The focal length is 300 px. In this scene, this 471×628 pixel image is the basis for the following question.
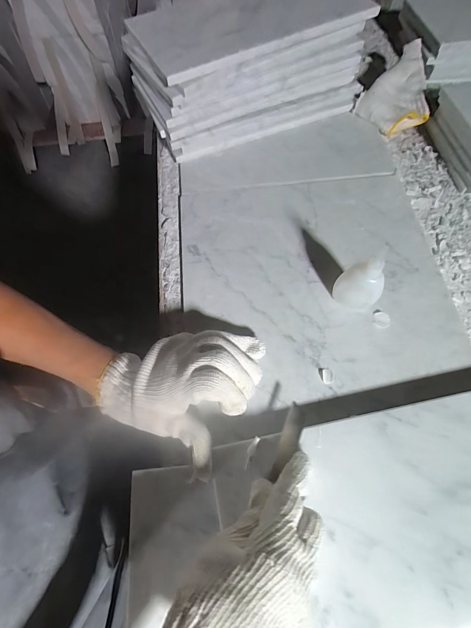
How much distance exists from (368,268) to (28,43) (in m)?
1.749

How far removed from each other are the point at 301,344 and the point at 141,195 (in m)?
1.532

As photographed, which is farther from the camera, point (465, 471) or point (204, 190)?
point (204, 190)

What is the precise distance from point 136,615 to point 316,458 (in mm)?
180

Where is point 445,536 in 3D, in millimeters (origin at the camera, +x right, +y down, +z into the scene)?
(165, 174, 234)

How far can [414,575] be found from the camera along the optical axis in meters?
0.226

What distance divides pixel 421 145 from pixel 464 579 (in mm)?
522

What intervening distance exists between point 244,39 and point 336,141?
183 mm

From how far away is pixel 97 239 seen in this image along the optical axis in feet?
5.504

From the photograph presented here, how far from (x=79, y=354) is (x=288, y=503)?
9.00 inches

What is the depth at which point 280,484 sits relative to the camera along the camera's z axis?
223 millimetres

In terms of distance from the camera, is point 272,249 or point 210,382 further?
point 272,249

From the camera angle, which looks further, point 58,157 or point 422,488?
point 58,157

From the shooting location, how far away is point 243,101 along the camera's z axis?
416mm

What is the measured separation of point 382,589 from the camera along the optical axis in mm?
223

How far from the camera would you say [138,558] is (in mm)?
242

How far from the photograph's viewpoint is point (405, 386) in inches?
11.83

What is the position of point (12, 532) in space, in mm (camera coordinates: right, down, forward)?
(-167, 163, 223)

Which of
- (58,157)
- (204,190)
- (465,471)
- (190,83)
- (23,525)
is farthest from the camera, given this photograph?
(58,157)

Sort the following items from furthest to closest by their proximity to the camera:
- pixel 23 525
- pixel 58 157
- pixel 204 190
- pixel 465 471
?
pixel 58 157, pixel 204 190, pixel 465 471, pixel 23 525

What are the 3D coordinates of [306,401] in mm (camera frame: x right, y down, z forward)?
(71, 88, 298)

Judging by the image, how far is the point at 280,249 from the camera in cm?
37.0

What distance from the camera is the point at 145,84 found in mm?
424
